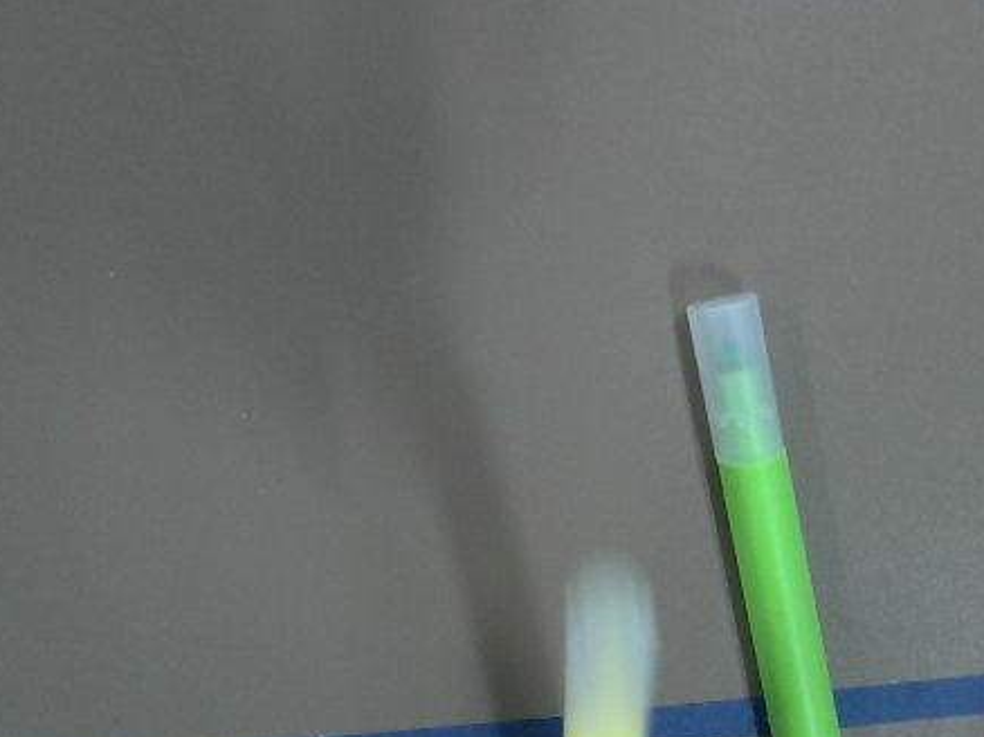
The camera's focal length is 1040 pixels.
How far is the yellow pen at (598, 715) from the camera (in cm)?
24.5
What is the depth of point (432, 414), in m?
0.237
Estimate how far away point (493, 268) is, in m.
0.232
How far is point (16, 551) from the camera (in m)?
0.240
